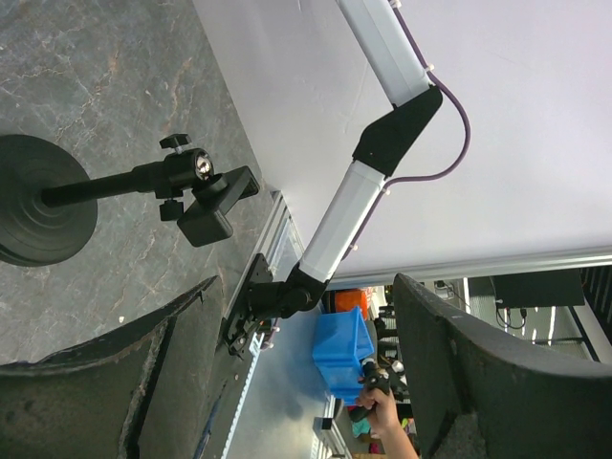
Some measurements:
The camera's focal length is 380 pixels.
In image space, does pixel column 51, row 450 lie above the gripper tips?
No.

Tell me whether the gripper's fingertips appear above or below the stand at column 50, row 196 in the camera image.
Below.

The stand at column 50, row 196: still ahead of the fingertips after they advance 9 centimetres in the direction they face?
Yes.

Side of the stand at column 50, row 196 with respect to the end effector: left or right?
Left.

